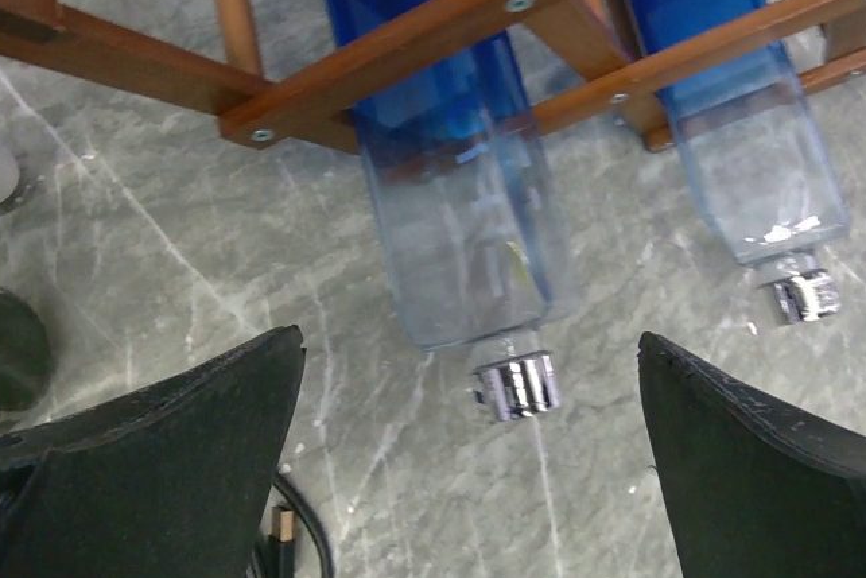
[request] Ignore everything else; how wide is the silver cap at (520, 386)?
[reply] 2.9 centimeters.
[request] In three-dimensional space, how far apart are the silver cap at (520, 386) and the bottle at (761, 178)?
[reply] 15.2 centimeters.
